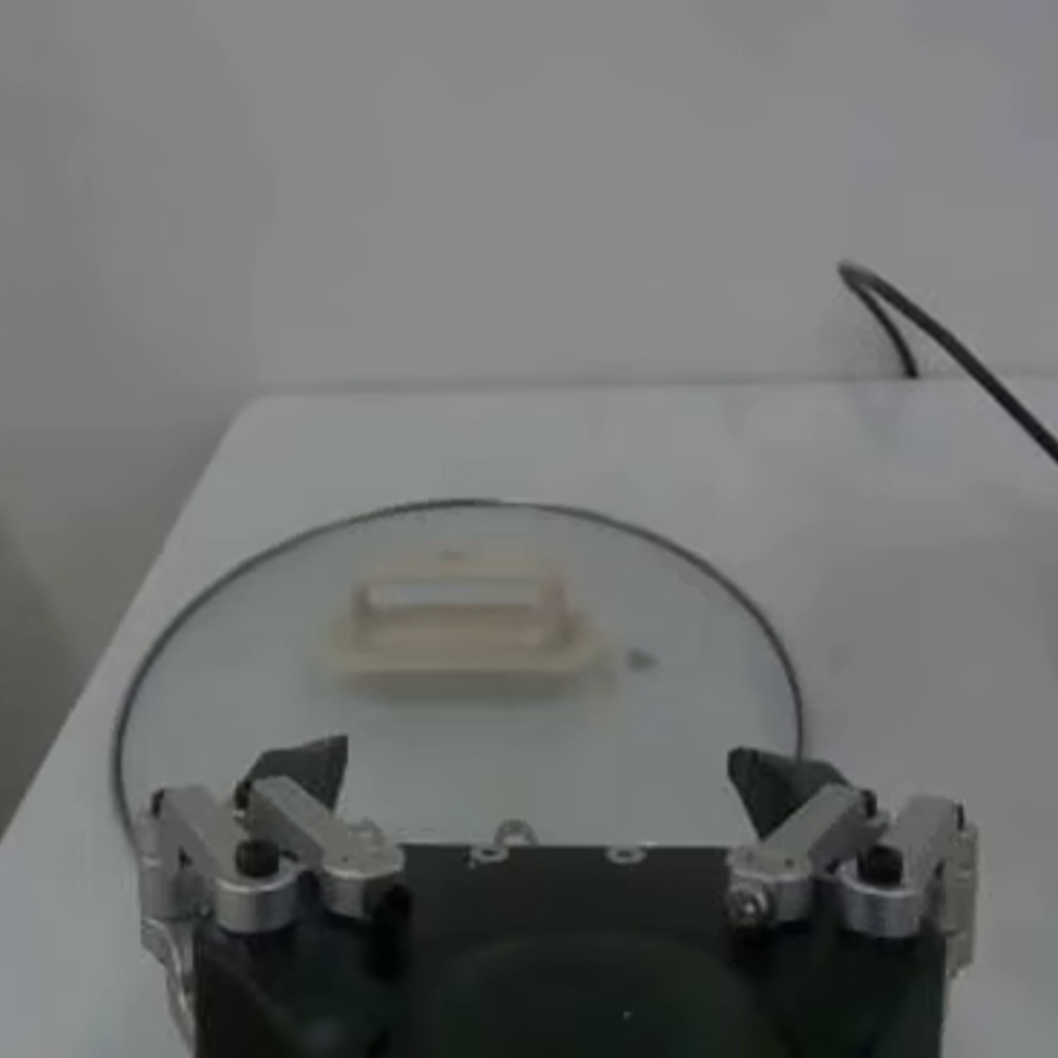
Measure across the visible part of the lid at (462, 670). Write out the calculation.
True size: about 27.7 cm
Edges: (146, 666), (793, 676)
Apparent size = sqrt((793 - 146)^2 + (676 - 666)^2) = 647 px
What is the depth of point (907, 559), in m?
0.467
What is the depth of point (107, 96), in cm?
53.1
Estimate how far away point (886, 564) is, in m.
0.463
